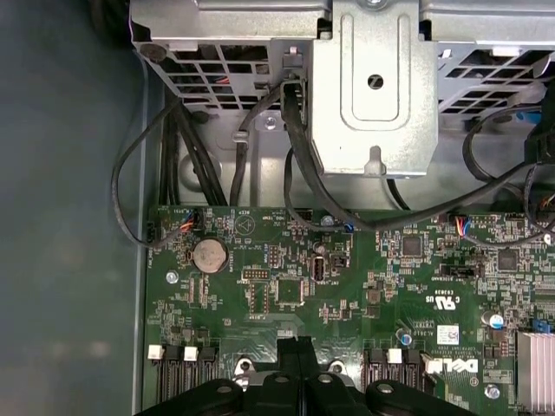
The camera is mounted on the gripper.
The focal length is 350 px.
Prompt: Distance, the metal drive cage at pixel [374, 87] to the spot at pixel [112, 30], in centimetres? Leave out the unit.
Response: 12.0

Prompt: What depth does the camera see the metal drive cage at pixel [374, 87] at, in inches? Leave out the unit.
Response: 5.2

